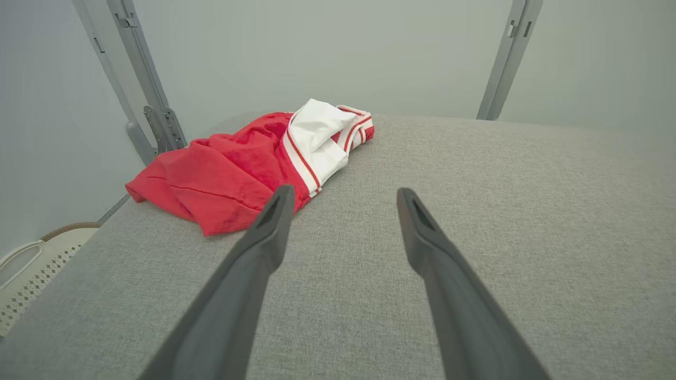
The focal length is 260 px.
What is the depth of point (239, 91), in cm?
64.7
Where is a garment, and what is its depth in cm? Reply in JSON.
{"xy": [212, 181], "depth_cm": 23.5}
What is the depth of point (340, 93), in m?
0.66
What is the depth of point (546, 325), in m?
0.17
